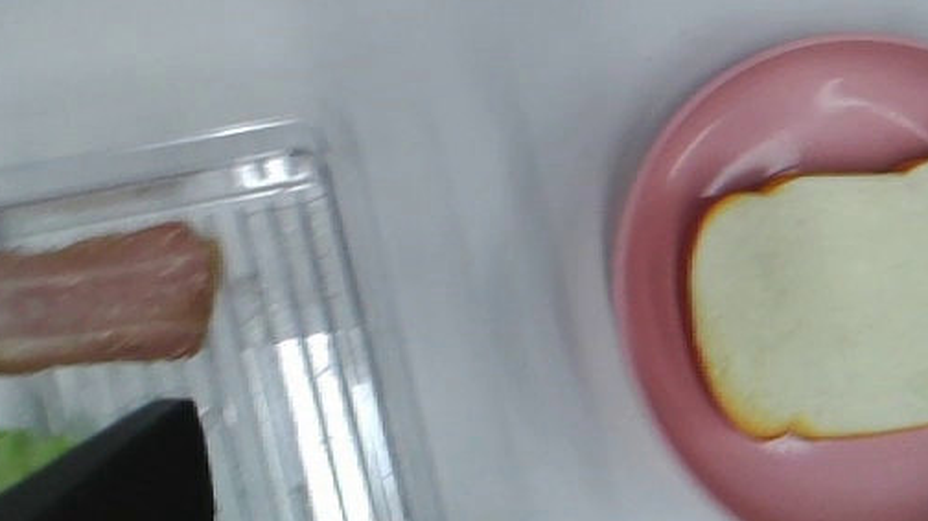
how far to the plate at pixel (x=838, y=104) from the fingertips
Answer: 285 mm.
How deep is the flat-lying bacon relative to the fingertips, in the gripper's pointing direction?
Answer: 196 mm.
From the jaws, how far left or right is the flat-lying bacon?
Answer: Left 163 mm.
